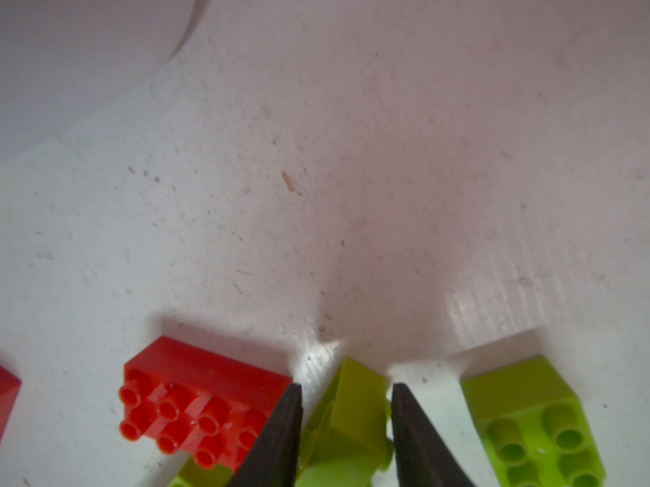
Operator: Rotate the picture 90 degrees clockwise. Does the red brick at (197, 400) end up above or below the small lime green brick at (530, 412)?
Robot: above
Operator: A lid slides in horizontally and hides the small lime green brick at (530, 412) only after hiding the red brick at (197, 400). From which side of the image does it enter: left or right?
Robot: left
